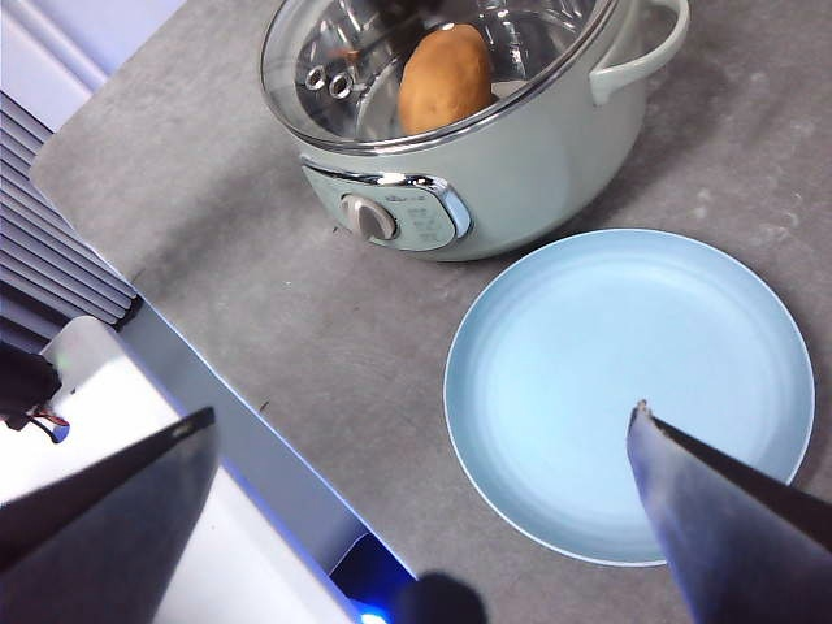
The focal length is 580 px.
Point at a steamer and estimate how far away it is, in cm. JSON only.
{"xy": [546, 156], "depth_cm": 33.8}
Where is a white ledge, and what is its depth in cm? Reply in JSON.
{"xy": [157, 391], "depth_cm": 48.8}
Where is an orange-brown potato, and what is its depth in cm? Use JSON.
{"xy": [445, 78], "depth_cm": 37.8}
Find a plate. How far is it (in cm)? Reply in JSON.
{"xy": [624, 338], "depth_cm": 36.3}
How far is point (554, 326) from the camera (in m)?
0.38
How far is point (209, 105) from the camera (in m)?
0.64
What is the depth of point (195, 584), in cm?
39.2
